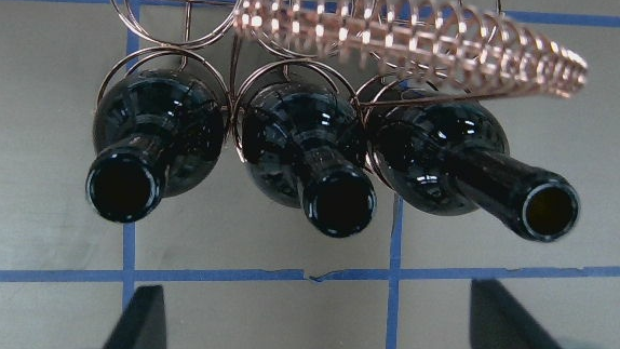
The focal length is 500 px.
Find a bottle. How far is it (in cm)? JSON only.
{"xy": [158, 153], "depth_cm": 19.1}
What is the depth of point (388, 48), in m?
0.127
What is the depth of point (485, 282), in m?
0.138
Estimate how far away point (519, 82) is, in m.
0.141
